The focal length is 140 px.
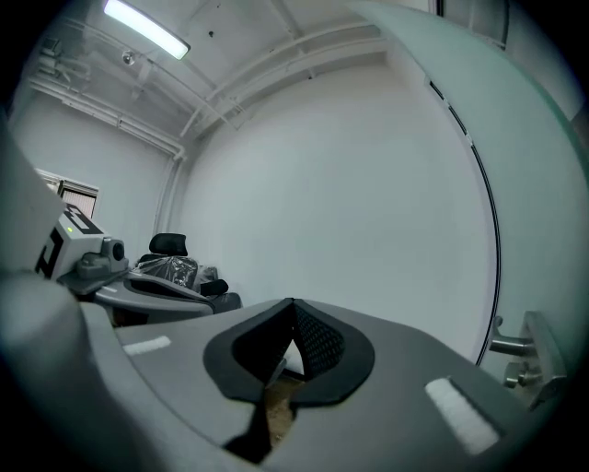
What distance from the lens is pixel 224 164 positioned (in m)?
1.607

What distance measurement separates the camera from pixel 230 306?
1.024 metres

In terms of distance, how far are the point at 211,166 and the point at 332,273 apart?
85.17 inches

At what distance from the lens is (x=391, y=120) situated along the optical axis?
0.780m

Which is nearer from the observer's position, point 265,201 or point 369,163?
point 369,163

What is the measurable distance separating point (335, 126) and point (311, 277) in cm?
123.9

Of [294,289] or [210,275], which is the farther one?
[210,275]

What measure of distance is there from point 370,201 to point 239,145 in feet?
5.499

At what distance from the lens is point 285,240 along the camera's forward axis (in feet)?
3.400

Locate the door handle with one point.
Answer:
(521, 352)

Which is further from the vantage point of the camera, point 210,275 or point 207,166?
point 207,166

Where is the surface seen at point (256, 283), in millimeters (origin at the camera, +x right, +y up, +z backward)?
(-330, -419, -1096)

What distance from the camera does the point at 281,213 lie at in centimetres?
109.0

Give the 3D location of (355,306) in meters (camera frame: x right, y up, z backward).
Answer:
(0.371, -0.454, -0.763)

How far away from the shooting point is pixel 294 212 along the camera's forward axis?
1.037 m

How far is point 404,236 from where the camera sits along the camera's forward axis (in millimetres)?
698

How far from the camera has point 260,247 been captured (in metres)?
1.126

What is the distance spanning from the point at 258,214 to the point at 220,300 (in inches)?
31.61
